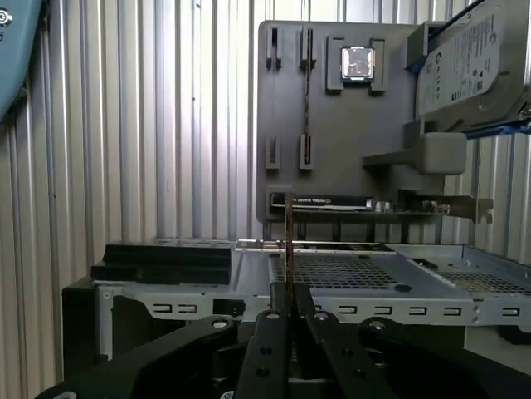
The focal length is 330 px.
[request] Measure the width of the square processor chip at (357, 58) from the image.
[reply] 33 mm.
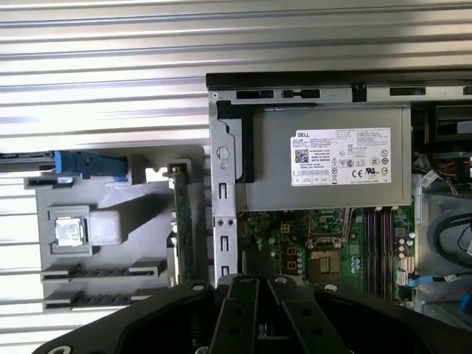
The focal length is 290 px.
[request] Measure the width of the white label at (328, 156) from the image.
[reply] 42 mm.
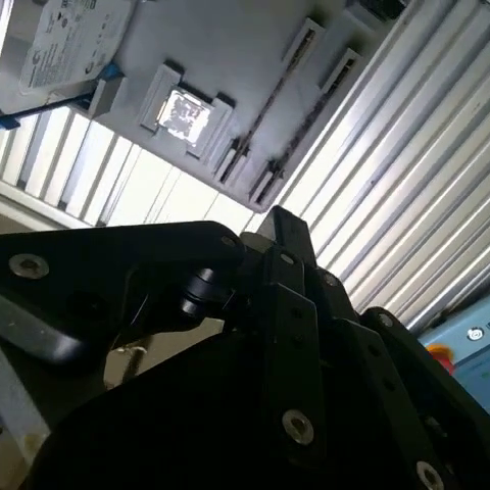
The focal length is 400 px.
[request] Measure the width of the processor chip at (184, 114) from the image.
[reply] 35 mm.
